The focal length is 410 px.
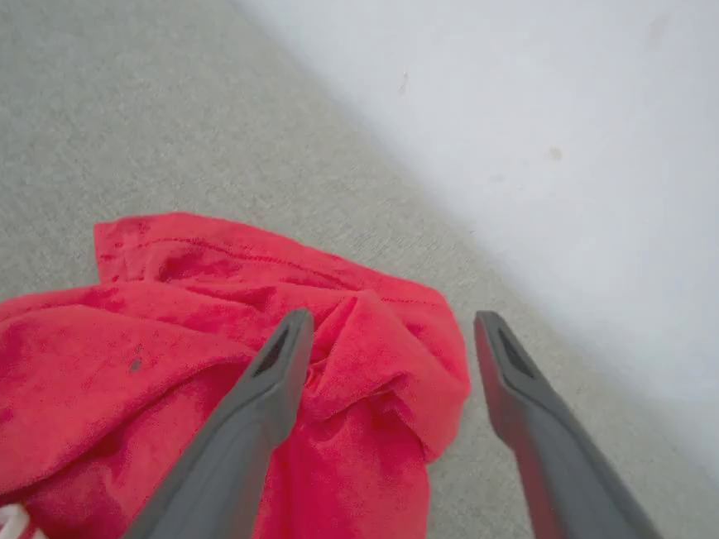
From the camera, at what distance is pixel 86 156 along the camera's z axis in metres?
0.23

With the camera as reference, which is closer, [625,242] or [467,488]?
[467,488]

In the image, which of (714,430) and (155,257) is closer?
(155,257)

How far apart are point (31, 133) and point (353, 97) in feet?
0.69

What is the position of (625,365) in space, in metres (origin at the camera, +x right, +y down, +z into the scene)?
(0.210, 0.077, 0.304)

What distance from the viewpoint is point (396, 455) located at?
0.573 feet

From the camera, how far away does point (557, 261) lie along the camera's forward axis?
29.1 centimetres

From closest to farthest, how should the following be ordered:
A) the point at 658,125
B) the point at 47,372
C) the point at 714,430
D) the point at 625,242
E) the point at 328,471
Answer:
the point at 47,372, the point at 328,471, the point at 658,125, the point at 625,242, the point at 714,430

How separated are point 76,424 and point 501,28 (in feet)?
0.87

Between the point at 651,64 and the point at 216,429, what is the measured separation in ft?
0.77

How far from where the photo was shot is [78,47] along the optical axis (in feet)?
0.88

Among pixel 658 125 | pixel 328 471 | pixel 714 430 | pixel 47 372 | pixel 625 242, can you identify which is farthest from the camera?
pixel 714 430

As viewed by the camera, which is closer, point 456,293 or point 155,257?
point 155,257

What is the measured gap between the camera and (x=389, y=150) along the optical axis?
33.9cm

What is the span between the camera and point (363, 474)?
0.542 ft

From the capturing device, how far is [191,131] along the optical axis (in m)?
0.27

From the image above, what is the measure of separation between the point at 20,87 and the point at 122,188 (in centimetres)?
8.7

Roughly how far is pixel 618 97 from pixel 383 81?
6.41 inches

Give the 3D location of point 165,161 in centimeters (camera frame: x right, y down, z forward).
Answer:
(-11.3, -6.3, 24.5)

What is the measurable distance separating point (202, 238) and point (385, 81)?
183 millimetres

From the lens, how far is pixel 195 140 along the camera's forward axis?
10.31 inches

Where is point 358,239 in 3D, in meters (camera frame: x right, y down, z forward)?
(-0.001, -0.020, 0.268)

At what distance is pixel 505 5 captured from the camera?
21.2 cm
